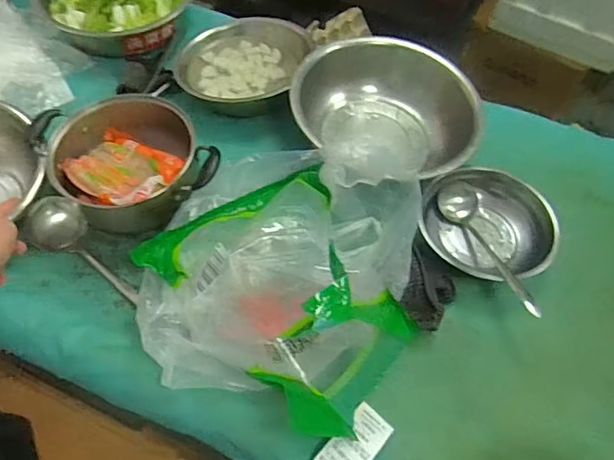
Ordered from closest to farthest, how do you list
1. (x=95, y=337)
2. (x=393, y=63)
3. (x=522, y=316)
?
(x=95, y=337), (x=522, y=316), (x=393, y=63)

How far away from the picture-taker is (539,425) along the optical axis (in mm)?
730

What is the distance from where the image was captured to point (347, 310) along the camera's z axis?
532mm

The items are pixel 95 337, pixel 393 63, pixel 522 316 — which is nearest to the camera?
pixel 95 337

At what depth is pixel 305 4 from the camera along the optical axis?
229.6 cm

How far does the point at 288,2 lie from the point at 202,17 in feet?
4.25

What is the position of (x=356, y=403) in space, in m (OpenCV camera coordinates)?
(0.067, 0.238, 0.687)

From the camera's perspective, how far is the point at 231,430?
705 mm

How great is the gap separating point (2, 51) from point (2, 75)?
58 millimetres

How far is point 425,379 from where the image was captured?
2.526 feet

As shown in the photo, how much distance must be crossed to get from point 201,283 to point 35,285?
1.036 ft

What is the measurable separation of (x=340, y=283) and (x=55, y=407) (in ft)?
4.12

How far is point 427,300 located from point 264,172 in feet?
1.07

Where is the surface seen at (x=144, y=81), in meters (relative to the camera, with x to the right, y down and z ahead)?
(-0.332, -0.303, 1.007)

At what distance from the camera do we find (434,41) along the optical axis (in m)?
2.14

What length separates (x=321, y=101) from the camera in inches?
38.38

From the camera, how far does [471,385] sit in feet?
2.51

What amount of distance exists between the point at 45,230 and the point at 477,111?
780 mm

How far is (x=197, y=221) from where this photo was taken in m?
0.75

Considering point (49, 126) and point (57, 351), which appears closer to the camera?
point (57, 351)

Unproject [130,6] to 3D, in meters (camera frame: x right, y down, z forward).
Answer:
(-0.384, -0.488, 1.076)

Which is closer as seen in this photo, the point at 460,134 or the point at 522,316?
the point at 522,316
